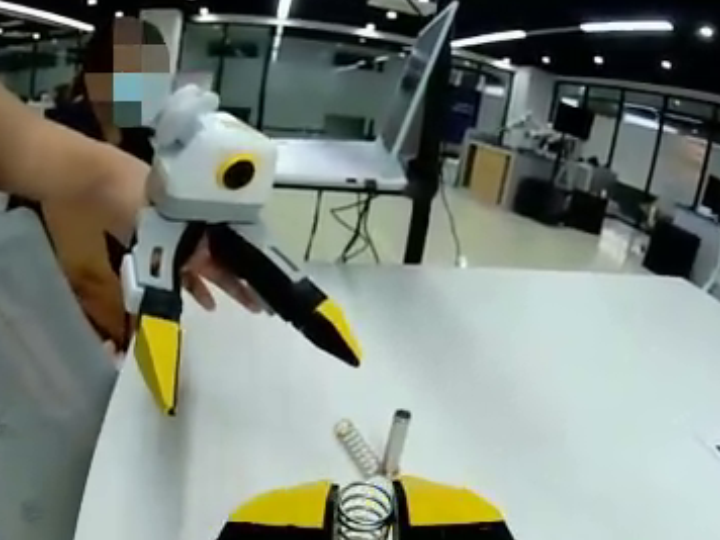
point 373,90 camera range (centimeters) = 543.6
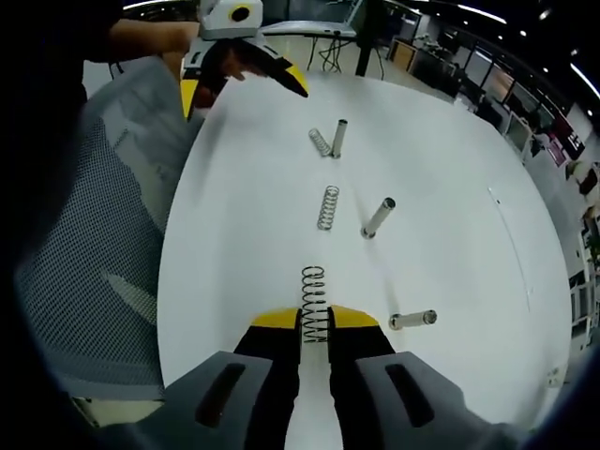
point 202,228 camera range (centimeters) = 19.4
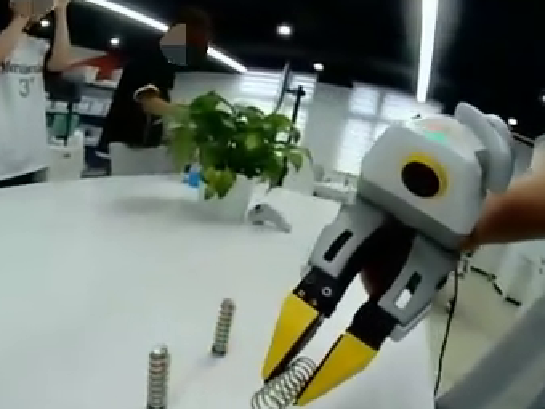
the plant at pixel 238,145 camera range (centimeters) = 83.5
